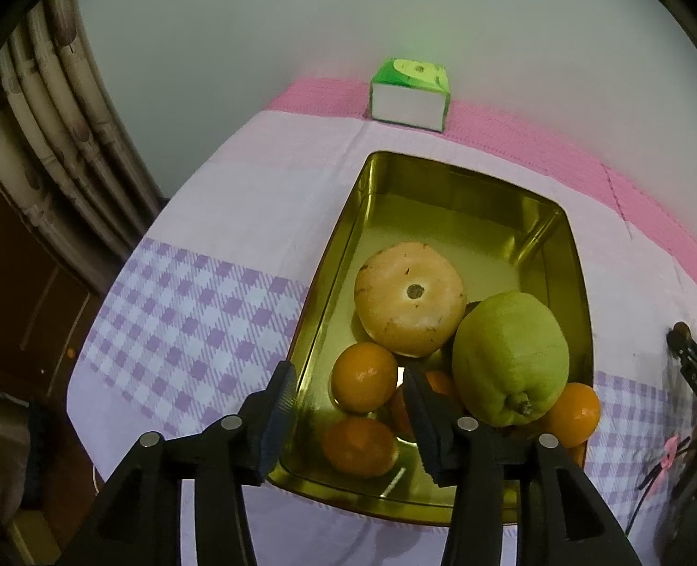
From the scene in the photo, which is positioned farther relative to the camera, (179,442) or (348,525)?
(348,525)

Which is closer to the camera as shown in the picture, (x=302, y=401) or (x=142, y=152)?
(x=302, y=401)

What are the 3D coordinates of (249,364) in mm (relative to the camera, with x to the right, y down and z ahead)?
(-65, 53, 173)

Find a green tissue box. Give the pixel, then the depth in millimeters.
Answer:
(409, 95), 280 millimeters

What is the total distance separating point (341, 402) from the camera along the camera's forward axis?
14.3cm

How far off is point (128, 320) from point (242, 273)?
115 mm

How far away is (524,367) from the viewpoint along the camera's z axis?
9.2 cm

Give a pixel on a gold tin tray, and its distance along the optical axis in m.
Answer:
[439,184], 0.220 m

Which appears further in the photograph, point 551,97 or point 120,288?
point 551,97

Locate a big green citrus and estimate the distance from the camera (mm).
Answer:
[510,356], 95 mm

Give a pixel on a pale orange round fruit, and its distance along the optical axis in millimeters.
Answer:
(409, 298), 145 millimeters

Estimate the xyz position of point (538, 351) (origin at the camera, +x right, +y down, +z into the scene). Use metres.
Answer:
(0.078, 0.027, 0.094)

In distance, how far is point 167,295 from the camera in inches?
7.82

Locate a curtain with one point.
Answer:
[45, 134]

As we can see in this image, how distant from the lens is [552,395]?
0.091 metres

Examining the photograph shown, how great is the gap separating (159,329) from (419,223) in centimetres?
23.0

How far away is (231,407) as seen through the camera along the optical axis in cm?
15.8

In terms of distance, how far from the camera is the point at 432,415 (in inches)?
3.13

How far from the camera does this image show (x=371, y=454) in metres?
0.119

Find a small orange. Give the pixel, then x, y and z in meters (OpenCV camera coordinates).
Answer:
(364, 376), at (0.008, 0.048, 0.139)

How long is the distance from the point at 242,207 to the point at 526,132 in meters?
0.423

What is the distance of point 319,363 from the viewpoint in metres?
0.174

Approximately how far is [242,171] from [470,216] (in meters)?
0.233
